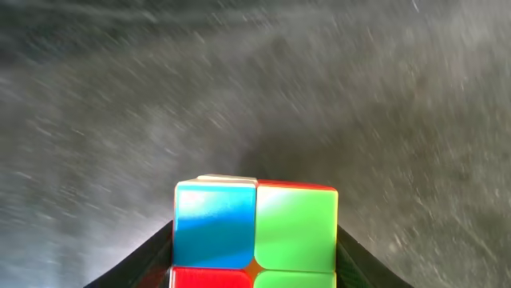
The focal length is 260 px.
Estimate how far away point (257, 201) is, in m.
0.09
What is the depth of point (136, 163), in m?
0.17
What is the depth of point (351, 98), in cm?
18.0
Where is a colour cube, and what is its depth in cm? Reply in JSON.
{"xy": [256, 225], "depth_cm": 8.7}
